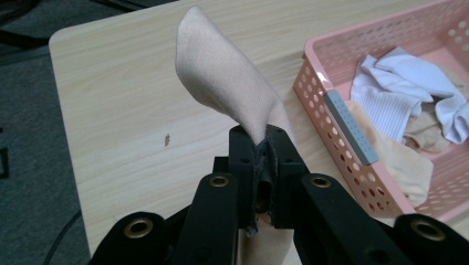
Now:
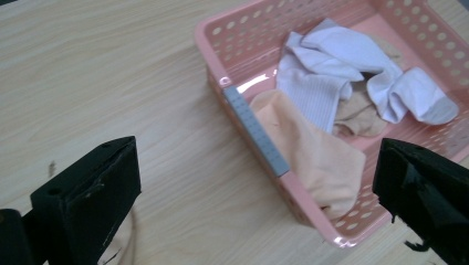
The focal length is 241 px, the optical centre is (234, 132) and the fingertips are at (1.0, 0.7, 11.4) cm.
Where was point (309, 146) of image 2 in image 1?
[383, 149]
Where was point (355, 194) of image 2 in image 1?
[426, 193]
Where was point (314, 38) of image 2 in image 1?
[388, 62]
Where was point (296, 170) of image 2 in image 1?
[382, 163]
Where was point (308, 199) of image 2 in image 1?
[393, 185]
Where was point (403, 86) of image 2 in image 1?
[468, 112]
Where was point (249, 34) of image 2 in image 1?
[336, 53]
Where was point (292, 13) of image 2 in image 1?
[373, 40]
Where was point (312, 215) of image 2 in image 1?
[397, 199]
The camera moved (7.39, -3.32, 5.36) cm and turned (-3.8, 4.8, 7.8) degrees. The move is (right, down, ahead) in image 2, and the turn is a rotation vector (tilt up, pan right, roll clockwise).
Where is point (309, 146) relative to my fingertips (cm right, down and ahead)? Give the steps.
Same point in image 1: (383, 149)
Lens distortion: small
Without the rotation = (383, 149) rotated by (3.8, -4.8, -7.8) degrees = (356, 115)
Disparity in x = 356 - 309 = 47 px
Pixels from centre = 356 - 234 = 122 px
Depth = (focal length · move right - pixels from centre · move ahead) / disparity = (241 · 7.39 - 122 · 5.36) / 47 = (1780.99 - 653.92) / 47 = 1127.07 / 47 = 24.0 cm
Right of the camera = (x - centre x) · depth / focal length = (309 - 234) · 24.0 / 241 = 7.5 cm
Down from the camera = (y - centre y) · depth / focal length = (146 - 132) · 24.0 / 241 = 1.4 cm
From the fingertips = (right, down, depth) - fingertips = (7.5, 1.4, 24.0) - (1.0, 0.7, 11.4) = (6.5, 0.7, 12.6) cm
Between the fingers? no
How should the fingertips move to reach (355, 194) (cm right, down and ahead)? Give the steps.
Same point in image 1: (426, 193)
Lens distortion: small
Without the rotation = (426, 193) rotated by (3.8, -4.8, -7.8) degrees = (398, 150)
Disparity in y = 150 - 194 = -44 px
Pixels from centre = 150 - 132 = 18 px
Depth = (focal length · move down - pixels from centre · move ahead) / disparity = (241 · (-3.32) - 18 · 5.36) / (-44) = (-800.12 - 96.48) / (-44) = -896.6 / (-44) = 20.4 cm
Right of the camera = (x - centre x) · depth / focal length = (355 - 234) · 20.4 / 241 = 10.2 cm
Down from the camera = (y - centre y) · depth / focal length = (194 - 132) · 20.4 / 241 = 5.2 cm
From the fingertips = (right, down, depth) - fingertips = (10.2, 5.2, 20.4) - (1.0, 0.7, 11.4) = (9.2, 4.5, 9.0) cm
Between the fingers? no
